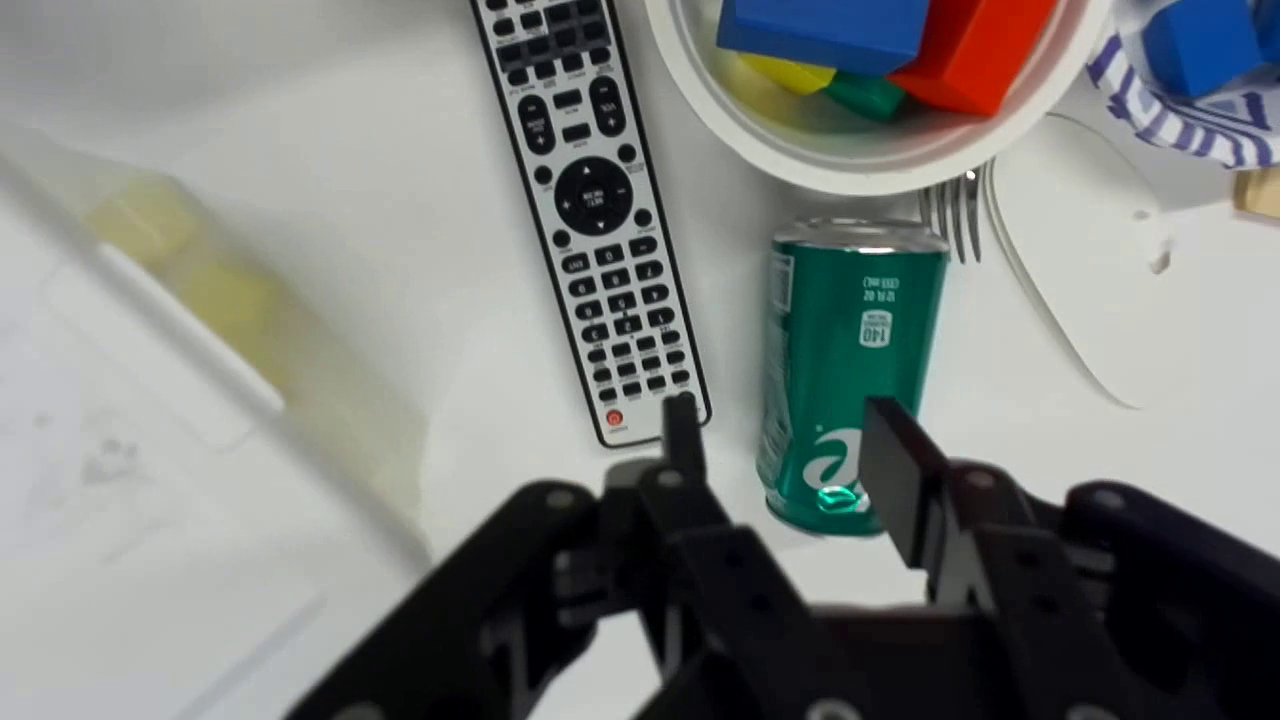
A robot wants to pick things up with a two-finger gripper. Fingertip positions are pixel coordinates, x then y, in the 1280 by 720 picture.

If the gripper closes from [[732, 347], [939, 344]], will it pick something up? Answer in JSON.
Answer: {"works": true}

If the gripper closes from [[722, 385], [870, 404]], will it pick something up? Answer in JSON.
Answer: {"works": true}

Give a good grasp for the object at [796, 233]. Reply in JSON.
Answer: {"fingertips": [[734, 376], [933, 367]]}

